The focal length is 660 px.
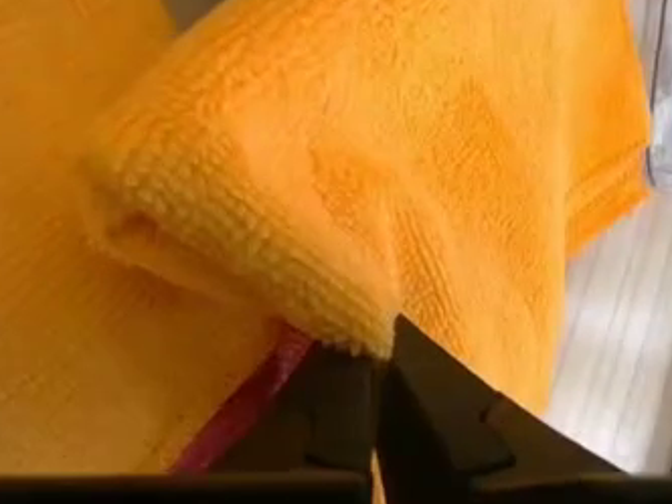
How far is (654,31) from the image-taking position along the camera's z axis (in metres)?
0.305

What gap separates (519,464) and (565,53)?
0.468ft

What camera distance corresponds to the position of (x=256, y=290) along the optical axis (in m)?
0.089

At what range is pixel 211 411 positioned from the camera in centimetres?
11.9

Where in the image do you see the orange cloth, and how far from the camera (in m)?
[363, 203], 0.106 m

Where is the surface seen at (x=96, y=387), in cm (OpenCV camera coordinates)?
(-3.9, 2.2, 10.6)

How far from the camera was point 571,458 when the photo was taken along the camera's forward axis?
0.208ft

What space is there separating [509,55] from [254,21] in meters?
0.074

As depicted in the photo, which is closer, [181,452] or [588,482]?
[588,482]

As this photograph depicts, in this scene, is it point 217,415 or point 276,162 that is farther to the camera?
point 217,415

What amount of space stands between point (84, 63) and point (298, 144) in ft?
0.115

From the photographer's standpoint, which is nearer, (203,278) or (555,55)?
(203,278)

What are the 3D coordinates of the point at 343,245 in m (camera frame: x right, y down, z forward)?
(0.001, -0.001, 0.095)

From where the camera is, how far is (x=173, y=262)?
9.0 centimetres

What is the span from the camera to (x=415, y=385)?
0.080 m

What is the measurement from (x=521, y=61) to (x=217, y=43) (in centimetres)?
8.7

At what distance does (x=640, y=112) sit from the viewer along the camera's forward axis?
22.7 cm

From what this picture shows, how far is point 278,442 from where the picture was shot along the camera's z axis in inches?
2.56
